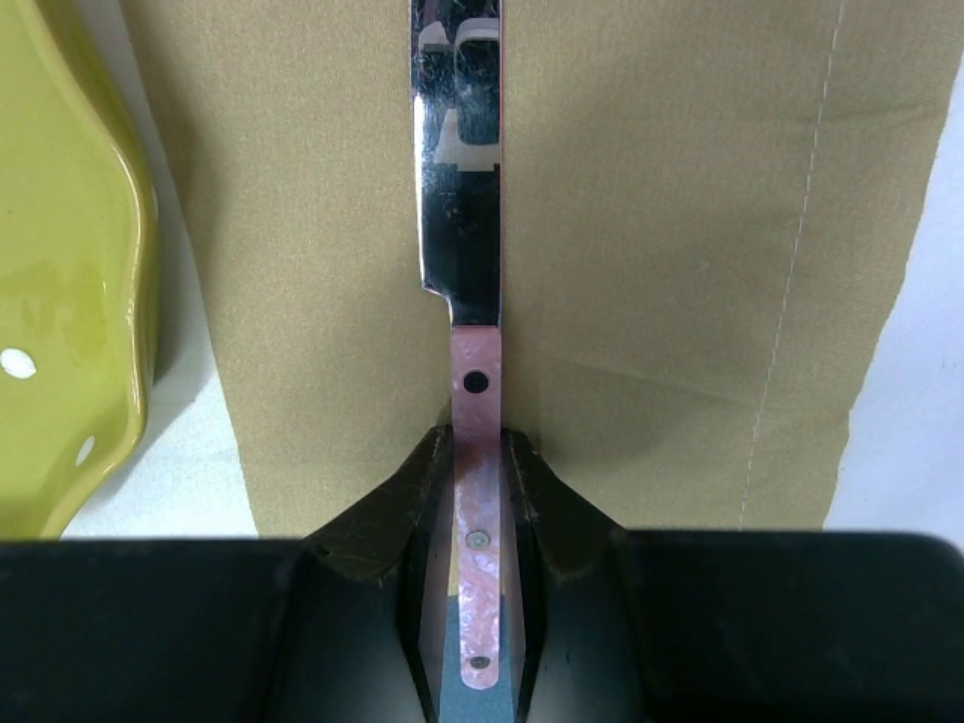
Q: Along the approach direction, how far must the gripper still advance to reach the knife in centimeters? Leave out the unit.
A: 2.7
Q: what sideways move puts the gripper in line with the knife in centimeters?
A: 0.4 to the left
